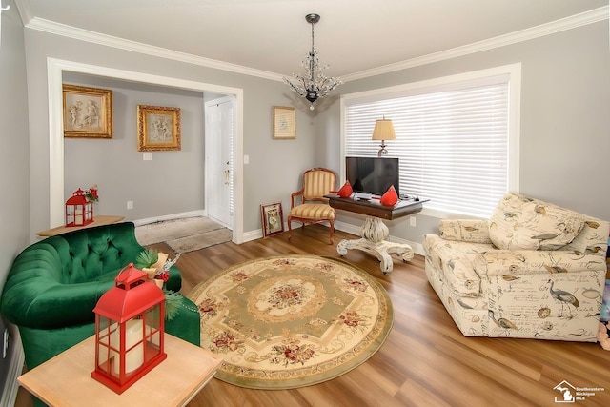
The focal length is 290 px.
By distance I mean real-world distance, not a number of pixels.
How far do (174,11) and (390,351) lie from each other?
3106 millimetres

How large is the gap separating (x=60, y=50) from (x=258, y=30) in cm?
185

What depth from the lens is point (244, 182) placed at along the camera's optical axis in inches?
168

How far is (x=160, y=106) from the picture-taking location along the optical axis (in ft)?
17.0

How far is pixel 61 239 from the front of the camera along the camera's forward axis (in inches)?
79.2

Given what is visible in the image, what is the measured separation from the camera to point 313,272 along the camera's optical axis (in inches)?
131

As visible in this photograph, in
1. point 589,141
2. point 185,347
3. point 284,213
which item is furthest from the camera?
point 284,213

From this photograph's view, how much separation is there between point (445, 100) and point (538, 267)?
2.23 meters

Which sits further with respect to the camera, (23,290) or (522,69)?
(522,69)

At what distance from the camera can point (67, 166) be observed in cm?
438

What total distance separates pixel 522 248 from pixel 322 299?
169cm

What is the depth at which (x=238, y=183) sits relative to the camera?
419cm

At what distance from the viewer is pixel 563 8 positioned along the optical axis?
2.36 m

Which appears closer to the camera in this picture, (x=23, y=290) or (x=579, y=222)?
(x=23, y=290)

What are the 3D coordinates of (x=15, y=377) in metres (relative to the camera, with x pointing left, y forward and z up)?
(1.66, 1.69, -1.00)

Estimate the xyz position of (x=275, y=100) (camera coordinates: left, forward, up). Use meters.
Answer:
(0.44, 4.49, 1.57)

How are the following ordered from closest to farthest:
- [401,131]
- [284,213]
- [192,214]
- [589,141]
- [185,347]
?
[185,347]
[589,141]
[401,131]
[284,213]
[192,214]

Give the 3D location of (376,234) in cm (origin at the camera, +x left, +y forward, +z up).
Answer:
(-85, 354, -37)

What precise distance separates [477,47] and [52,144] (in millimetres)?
4307

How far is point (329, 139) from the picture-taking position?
16.1 ft

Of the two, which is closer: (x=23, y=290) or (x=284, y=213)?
(x=23, y=290)

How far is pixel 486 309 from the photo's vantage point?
2.15m

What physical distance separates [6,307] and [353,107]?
4321mm
